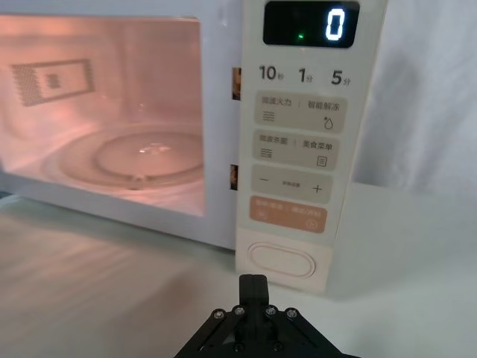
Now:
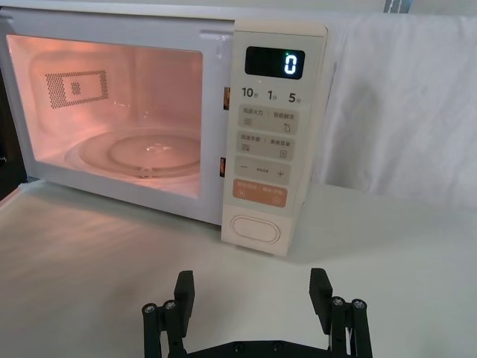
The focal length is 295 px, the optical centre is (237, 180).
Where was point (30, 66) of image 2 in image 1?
out of view
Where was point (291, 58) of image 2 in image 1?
[335, 15]
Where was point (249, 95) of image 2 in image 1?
[270, 76]
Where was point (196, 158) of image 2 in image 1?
[199, 161]
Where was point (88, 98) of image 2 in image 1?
[69, 93]
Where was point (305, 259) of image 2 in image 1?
[343, 293]
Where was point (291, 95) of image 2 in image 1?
[336, 73]
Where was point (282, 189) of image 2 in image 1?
[320, 209]
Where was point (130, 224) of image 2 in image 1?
[119, 251]
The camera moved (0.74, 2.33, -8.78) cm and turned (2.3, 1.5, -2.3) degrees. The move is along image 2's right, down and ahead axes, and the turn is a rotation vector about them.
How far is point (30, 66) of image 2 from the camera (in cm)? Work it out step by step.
Same point in image 1: out of view, so can't triangulate
Estimated depth ≈ 42.3 cm
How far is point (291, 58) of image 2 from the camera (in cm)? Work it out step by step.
Same point in image 1: (335, 15)
Lens distortion: small
Without the rotation = (335, 15) rotated by (-2.3, -1.5, 2.3) degrees = (331, 35)
Shift in x = 331 - 291 = 40 px
Pixels from centre = 331 - 237 = 94 px
Depth = (focal length × move right - pixels from centre × move ahead) / shift = (295 × 0.74 - 94 × (-8.78)) / 40 = (218.3 - (-825.32)) / 40 = 1043.62 / 40 = 26.1 cm
